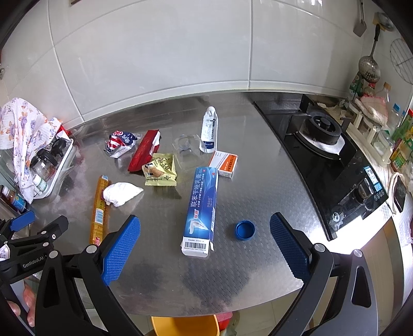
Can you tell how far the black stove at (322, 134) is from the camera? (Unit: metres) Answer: 0.323
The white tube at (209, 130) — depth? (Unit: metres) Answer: 0.398
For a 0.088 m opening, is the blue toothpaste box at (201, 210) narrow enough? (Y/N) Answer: Y
